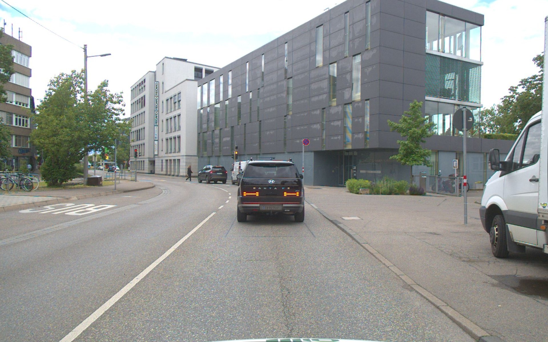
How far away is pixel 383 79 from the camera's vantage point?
30758mm

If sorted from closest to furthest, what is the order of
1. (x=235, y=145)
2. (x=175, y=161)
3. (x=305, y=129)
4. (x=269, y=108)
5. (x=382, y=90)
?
(x=382, y=90), (x=305, y=129), (x=269, y=108), (x=235, y=145), (x=175, y=161)

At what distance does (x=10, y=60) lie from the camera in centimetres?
3141

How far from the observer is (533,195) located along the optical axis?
6.73 metres

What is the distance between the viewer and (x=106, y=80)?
94.7 feet

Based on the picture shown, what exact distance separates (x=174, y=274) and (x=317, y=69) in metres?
32.5

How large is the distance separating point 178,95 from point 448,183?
57.1 metres

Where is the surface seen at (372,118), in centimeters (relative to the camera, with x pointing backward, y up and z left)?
(-3112, 318, -638)

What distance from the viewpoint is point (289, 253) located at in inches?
323

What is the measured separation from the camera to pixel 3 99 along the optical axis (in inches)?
1305

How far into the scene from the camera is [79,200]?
21.0m

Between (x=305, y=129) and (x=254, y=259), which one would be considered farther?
(x=305, y=129)

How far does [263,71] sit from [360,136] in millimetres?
17958

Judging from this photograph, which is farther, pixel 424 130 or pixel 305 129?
pixel 305 129

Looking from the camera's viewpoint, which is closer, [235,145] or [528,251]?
[528,251]

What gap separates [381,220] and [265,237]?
429 centimetres

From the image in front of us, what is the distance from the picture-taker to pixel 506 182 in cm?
755

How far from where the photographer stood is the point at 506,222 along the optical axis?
7.51 meters

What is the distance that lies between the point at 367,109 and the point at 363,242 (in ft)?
77.4

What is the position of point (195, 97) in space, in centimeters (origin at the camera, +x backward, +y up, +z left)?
(-7264, 1064, 1311)

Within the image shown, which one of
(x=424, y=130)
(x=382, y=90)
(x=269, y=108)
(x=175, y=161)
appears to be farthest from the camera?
(x=175, y=161)

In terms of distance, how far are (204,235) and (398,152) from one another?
25774 millimetres

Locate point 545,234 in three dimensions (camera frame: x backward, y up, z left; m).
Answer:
(-6.41, -0.88, -3.71)
